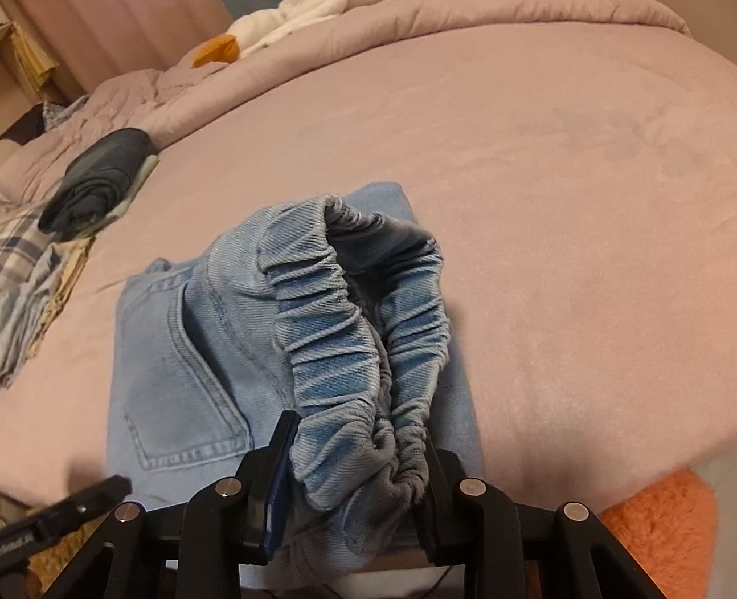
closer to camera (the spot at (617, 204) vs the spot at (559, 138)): The spot at (617, 204).
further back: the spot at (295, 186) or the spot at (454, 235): The spot at (295, 186).
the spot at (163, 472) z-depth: 14 cm.
